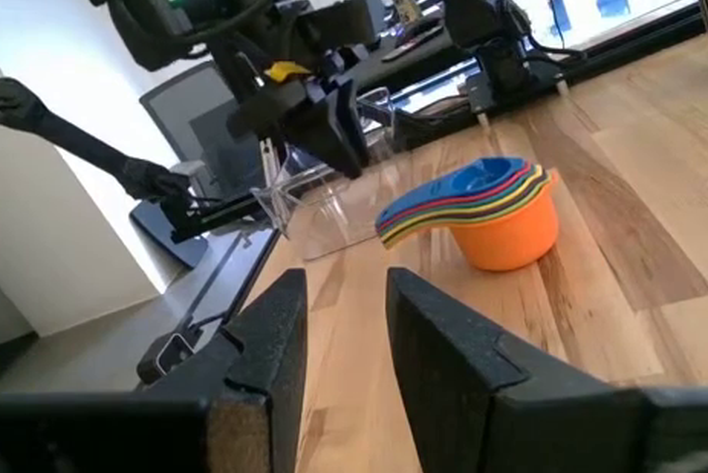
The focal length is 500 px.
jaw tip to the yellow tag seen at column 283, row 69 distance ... 11 in.
